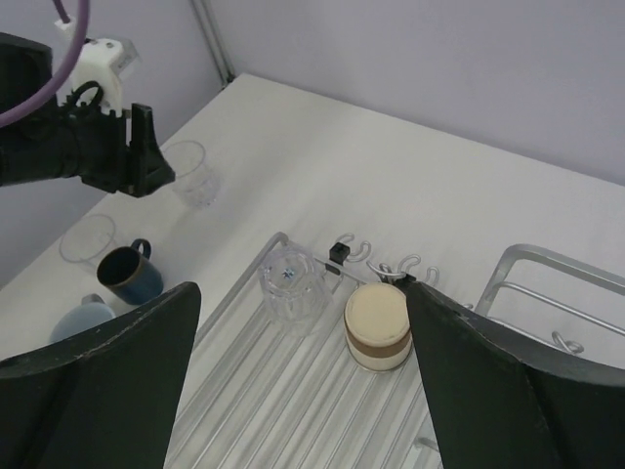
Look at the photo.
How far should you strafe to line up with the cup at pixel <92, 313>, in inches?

left 10.6

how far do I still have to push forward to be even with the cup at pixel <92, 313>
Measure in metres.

0.152

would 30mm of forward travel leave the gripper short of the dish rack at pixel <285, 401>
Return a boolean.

True

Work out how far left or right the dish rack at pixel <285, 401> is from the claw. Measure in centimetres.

left 2.8

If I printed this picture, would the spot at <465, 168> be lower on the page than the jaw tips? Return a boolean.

False

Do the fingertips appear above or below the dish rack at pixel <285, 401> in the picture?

Above

